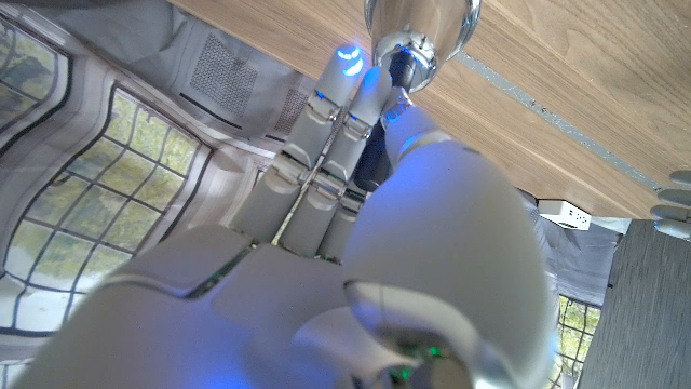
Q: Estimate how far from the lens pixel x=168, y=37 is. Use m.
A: I'd say 0.463m.
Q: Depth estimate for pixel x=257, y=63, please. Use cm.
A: Depth: 51.3cm.
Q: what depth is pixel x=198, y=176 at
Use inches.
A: Somewhere near 17.7in.
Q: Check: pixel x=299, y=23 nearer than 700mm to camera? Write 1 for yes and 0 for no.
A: 1
